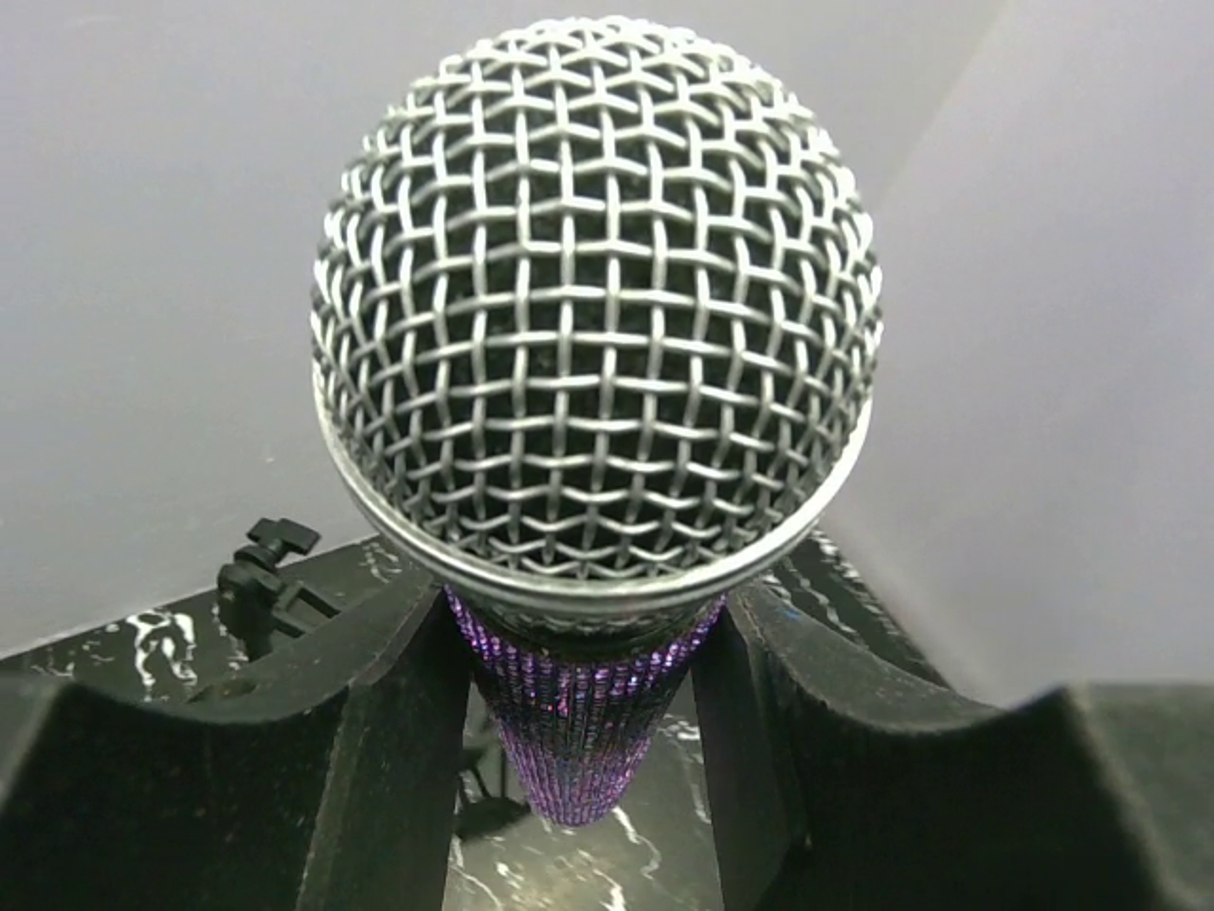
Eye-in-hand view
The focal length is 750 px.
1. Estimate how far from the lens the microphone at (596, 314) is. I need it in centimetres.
5.7 cm
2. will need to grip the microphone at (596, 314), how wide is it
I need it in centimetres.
5.3 cm
